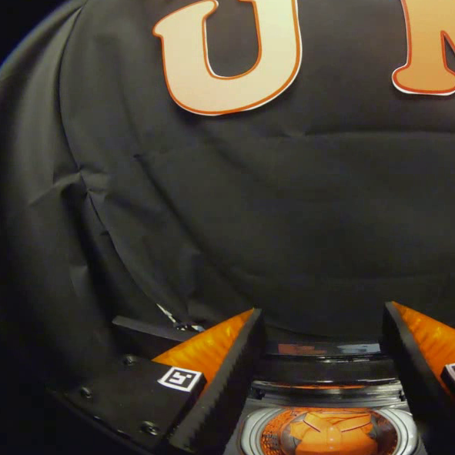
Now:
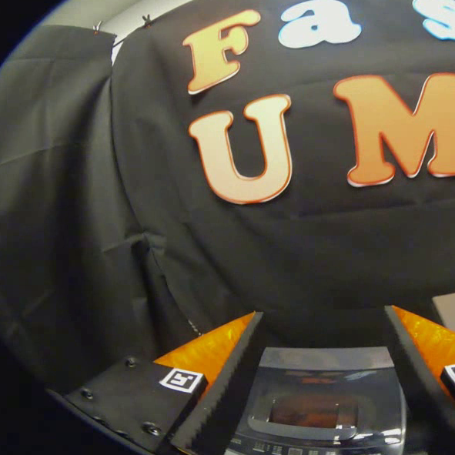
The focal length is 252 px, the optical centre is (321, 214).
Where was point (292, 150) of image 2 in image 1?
[306, 36]
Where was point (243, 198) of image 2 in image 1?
[219, 107]
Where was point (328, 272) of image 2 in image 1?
[341, 224]
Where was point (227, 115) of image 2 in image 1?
[210, 3]
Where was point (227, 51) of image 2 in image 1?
out of view
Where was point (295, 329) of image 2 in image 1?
[285, 301]
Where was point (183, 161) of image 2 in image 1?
[140, 71]
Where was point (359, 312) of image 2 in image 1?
[375, 281]
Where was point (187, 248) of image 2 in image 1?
[137, 190]
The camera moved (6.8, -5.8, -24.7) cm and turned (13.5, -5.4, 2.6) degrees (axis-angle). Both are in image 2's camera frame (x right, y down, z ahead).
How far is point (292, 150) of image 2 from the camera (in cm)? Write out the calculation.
In image 1: (306, 36)
Lens distortion: too large to triangulate
Depth ~ 62.1 cm
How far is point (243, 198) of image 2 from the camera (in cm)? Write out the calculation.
In image 1: (219, 107)
Lens distortion: too large to triangulate
Depth ~ 68.8 cm
